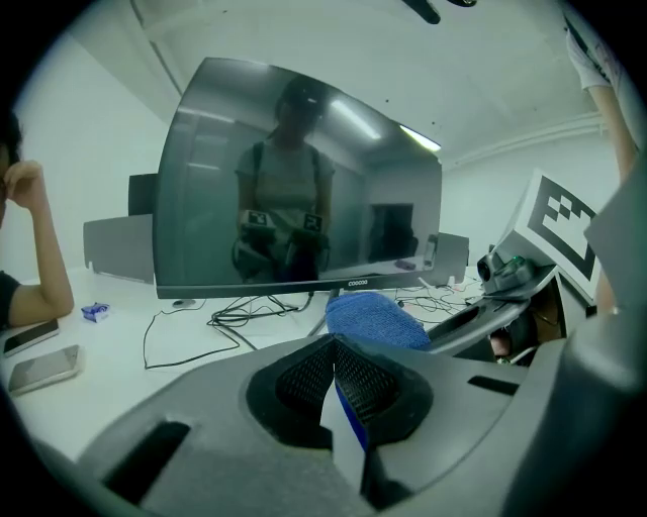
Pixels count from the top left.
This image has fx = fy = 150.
i need the depth for point (261, 159)
Tell me briefly.

Point (261, 159) sits about 17.5cm away.

Find a monitor and give the pixel.

(304, 192)

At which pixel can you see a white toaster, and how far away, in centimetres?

I can't spot any white toaster.

